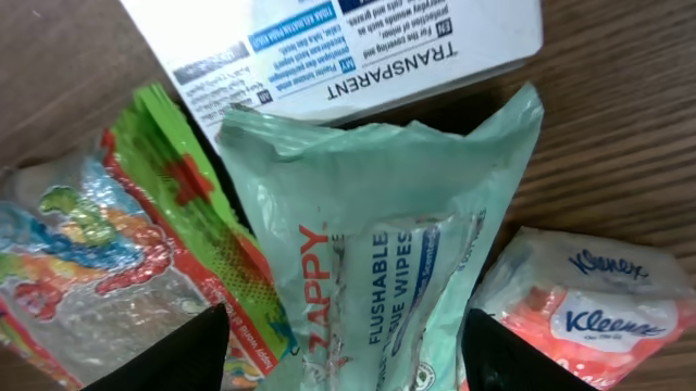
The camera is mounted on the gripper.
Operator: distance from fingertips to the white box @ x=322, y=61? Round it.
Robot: 0.07 m.
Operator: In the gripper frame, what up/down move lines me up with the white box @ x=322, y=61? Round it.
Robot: Up 0.07 m.
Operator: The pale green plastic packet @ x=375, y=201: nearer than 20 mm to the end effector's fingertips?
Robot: No.
